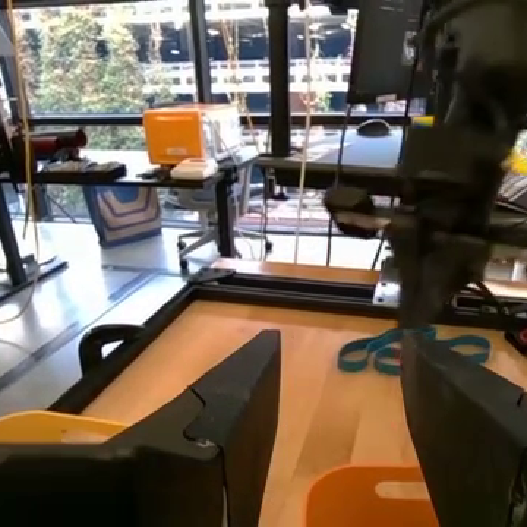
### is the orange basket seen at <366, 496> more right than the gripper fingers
Yes

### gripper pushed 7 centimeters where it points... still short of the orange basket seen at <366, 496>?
Yes

